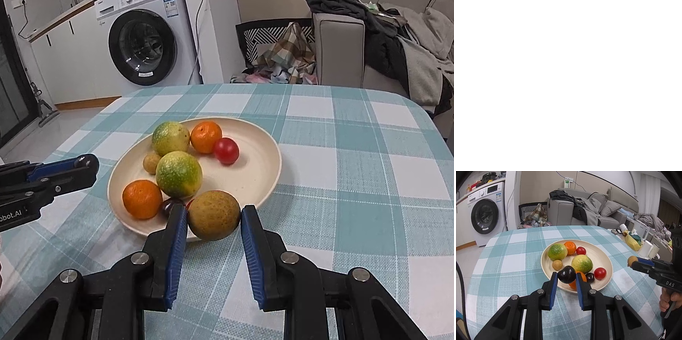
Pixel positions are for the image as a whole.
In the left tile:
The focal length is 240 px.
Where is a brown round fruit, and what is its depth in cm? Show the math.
Pixel: (213, 215)
Edge pixels: (213, 190), (213, 240)
Size in pixels = 240 - 190 = 50 px
Real size ~ 2.6 cm
Depth = focal length * real size / size in pixels = 240 * 2.6 / 50 = 12.5 cm
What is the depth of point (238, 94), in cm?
45.1
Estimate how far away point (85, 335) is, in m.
0.053
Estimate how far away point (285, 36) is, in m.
1.359
